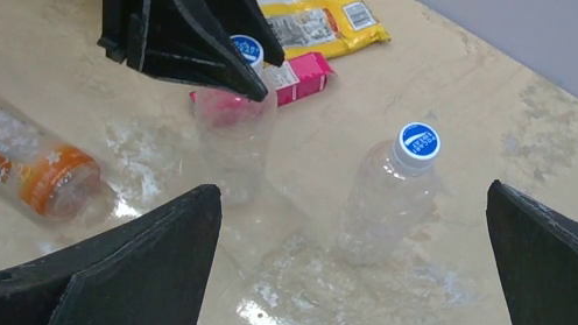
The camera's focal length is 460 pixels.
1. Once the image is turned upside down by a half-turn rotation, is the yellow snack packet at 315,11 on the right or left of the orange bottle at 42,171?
left
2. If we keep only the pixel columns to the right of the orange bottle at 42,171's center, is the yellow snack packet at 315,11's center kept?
yes
